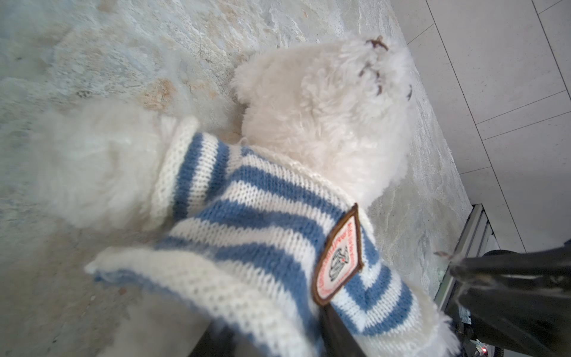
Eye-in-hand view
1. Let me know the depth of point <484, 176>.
18.9 inches
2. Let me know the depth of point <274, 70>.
4.5 inches
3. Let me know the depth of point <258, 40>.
8.0 inches
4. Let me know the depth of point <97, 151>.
2.7 inches
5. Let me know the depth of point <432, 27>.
18.1 inches
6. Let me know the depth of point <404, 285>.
4.6 inches
